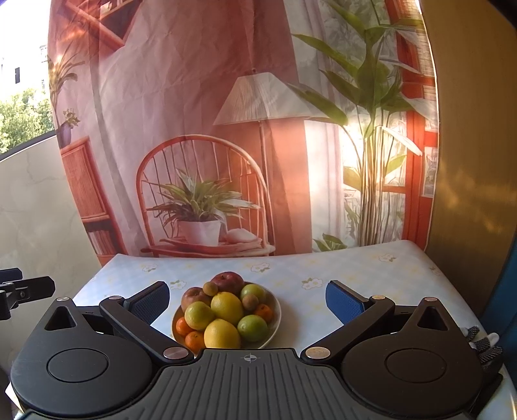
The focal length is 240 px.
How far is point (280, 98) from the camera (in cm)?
51.4
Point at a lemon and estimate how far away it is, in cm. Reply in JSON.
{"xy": [221, 334], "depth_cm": 32.5}
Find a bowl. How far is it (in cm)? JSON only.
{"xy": [271, 301], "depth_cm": 42.2}
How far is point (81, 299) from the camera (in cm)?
51.7
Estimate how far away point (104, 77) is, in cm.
53.0
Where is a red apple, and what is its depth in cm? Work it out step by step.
Pixel: (230, 282)
Edges: (212, 278), (243, 286)
Size in pixels = sqrt((243 - 212)^2 + (286 - 278)^2) = 32 px
Physical size ≈ 6.0 cm
Depth = focal length * physical size / size in pixels = 240 * 6.0 / 32 = 45.0 cm
